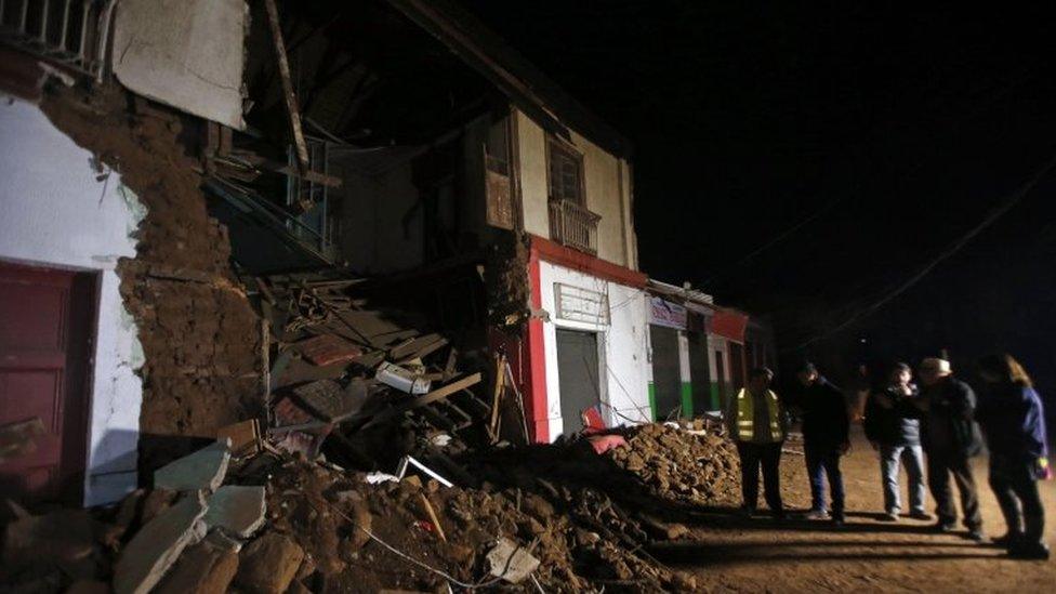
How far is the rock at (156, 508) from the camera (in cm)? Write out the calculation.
Edges: (140, 521), (177, 494)
Real size ≈ 32.5 cm
Size in pixels = sqrt((177 - 140)^2 + (521 - 494)^2) = 46 px
Focal length ≈ 530 px
Distance = focal length * real size / size in pixels = 530 * 32.5 / 46 = 374.5 cm
